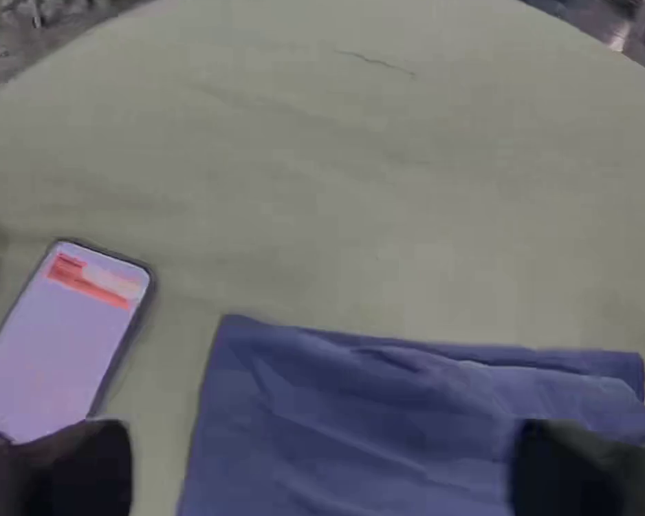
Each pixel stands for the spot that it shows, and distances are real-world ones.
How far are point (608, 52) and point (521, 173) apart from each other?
93.5 centimetres

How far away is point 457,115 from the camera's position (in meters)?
0.383

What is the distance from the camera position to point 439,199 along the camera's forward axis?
298 millimetres

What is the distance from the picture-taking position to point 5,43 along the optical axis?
4.673 ft

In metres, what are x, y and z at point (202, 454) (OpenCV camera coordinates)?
(-0.058, 0.097, 0.171)

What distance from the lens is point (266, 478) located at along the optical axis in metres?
0.171

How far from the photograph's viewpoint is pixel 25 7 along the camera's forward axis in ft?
5.311

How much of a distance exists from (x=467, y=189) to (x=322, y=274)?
156 millimetres

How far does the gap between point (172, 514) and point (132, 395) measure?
6.4cm

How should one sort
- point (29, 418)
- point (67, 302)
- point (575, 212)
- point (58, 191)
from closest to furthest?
point (29, 418) → point (67, 302) → point (58, 191) → point (575, 212)

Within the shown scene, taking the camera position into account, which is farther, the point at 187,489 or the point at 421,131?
the point at 421,131

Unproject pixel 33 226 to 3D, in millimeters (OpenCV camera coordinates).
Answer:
(-202, -20, 225)

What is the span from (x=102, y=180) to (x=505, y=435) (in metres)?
0.313

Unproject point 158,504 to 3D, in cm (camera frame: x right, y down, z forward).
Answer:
(-7.7, 11.8, 15.3)

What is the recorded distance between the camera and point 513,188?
32.4 centimetres

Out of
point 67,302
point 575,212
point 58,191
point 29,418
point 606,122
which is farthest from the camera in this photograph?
point 606,122

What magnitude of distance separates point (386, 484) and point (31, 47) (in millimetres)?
2315

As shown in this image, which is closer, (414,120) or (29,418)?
(29,418)

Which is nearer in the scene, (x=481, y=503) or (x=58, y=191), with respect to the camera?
(x=481, y=503)

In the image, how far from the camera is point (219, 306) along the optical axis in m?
0.217

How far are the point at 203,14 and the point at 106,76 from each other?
0.671 feet

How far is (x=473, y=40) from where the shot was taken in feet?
1.824

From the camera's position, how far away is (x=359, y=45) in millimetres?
452
